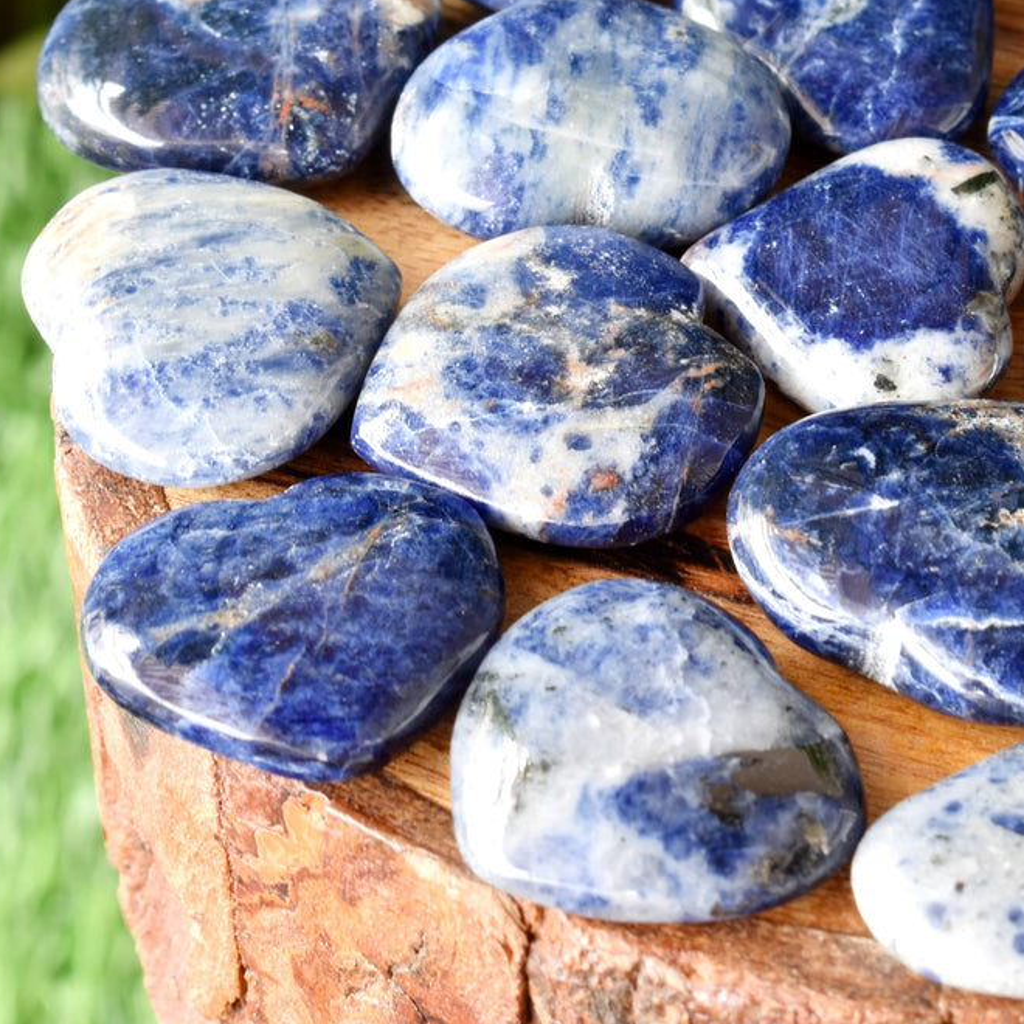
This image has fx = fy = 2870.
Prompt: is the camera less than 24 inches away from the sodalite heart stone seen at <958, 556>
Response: Yes

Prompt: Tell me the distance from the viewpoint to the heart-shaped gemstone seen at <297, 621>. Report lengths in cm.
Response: Somewhere near 28.6 centimetres.

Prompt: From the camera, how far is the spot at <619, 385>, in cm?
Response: Estimated at 31.1 centimetres.

